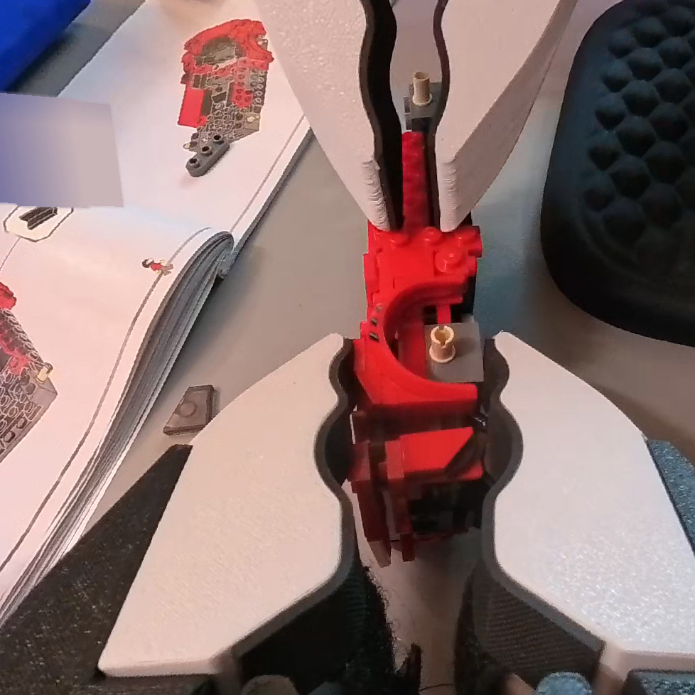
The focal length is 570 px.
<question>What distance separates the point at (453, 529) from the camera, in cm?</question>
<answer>It's about 13.0 cm away.</answer>
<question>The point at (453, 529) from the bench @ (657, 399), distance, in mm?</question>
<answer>~95 mm</answer>
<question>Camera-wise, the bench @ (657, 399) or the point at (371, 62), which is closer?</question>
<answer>The point at (371, 62) is closest.</answer>
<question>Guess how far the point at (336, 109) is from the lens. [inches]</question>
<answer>4.9 in, roughly.</answer>
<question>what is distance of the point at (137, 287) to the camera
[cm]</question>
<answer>It's roughly 20.5 cm from the lens.</answer>
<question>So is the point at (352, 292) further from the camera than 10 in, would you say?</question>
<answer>no</answer>
